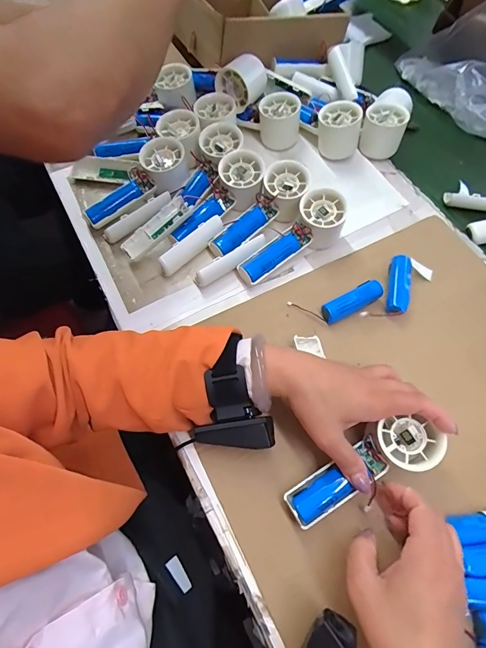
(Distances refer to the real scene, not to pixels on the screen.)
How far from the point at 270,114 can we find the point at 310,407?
0.42 meters

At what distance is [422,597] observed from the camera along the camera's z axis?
0.790ft

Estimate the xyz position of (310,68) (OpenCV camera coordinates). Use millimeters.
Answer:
(102, -389, 552)

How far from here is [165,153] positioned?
0.46 m

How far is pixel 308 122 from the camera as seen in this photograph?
0.53 meters

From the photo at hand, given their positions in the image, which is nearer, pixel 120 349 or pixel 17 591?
pixel 17 591

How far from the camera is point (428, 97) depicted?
0.61 meters

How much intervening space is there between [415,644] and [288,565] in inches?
4.45

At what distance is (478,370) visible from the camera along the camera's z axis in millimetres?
398

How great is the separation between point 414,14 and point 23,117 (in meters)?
0.85

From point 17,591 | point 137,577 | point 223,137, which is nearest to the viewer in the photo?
point 17,591

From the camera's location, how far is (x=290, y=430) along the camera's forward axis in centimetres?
37.2

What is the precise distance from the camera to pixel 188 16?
0.48m

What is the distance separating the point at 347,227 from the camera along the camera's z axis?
478 mm

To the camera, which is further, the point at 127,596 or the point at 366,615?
the point at 127,596

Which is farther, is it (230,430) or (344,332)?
(344,332)

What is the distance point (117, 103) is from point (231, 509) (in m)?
0.37

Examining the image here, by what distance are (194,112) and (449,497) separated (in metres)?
0.55

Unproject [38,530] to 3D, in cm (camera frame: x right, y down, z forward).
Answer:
(-12.8, 13.0, 22.8)

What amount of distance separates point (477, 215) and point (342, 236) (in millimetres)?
197

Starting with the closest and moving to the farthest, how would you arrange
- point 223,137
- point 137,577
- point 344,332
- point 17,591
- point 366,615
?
point 17,591, point 366,615, point 137,577, point 344,332, point 223,137

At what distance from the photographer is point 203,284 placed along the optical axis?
42.9 cm

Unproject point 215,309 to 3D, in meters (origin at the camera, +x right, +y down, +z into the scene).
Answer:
(-0.032, -0.017, 0.425)
